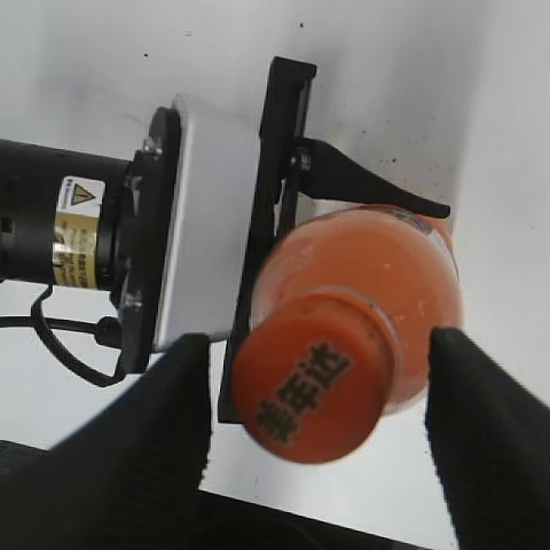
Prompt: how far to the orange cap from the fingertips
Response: 1.9 centimeters.

